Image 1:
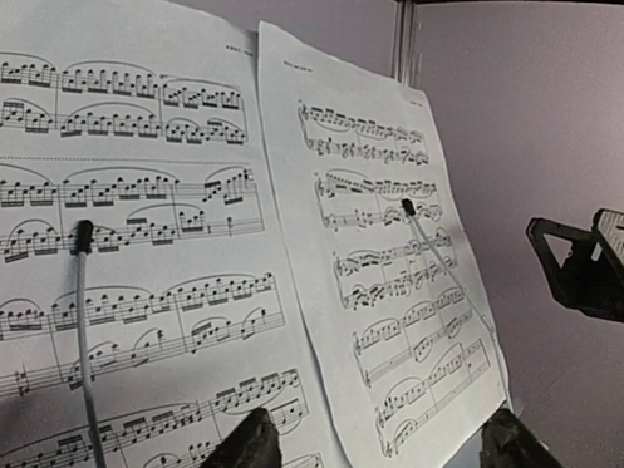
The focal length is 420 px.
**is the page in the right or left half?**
right

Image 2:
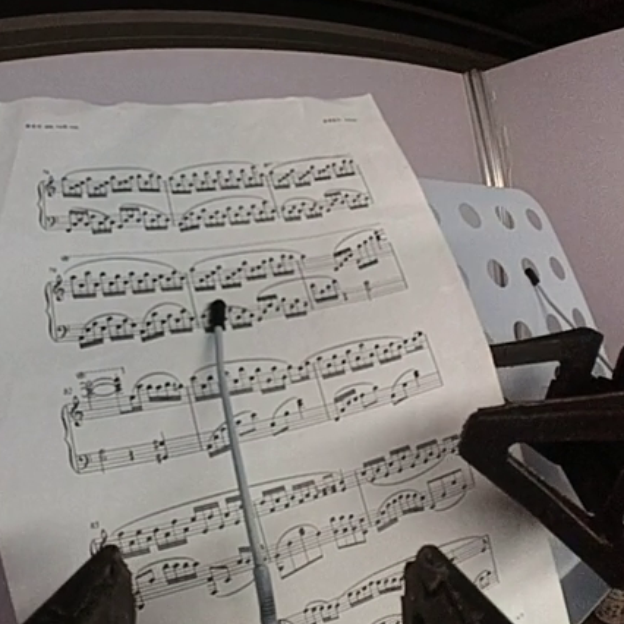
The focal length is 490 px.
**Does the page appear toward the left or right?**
left

